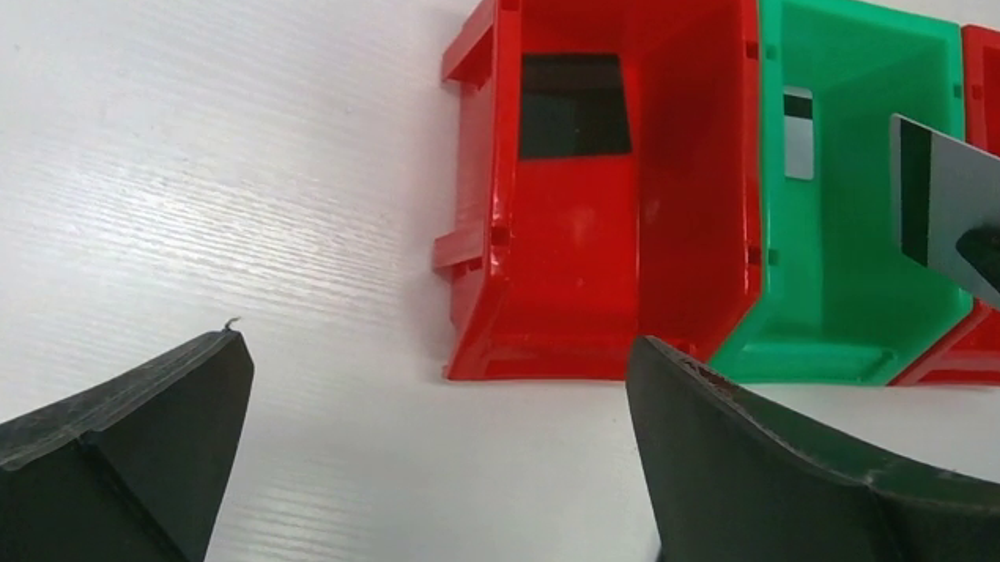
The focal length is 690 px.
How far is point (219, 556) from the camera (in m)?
0.28
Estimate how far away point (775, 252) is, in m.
0.29
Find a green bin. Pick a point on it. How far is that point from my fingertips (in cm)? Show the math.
Where the fingertips would meet: pixel (434, 346), depth: about 14.9 cm
Green bin: pixel (852, 310), depth: about 37.1 cm
Ahead = object depth - fingertip depth = 37.1 - 14.9 = 22.2 cm
Right of the fingertips: about 22.1 cm
Down from the fingertips: about 0.5 cm
Total distance = sqrt(ahead^2 + right^2 + down^2) = sqrt(22.2^2 + 22.1^2 + 0.5^2) = 31.3 cm
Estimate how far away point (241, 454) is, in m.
0.29
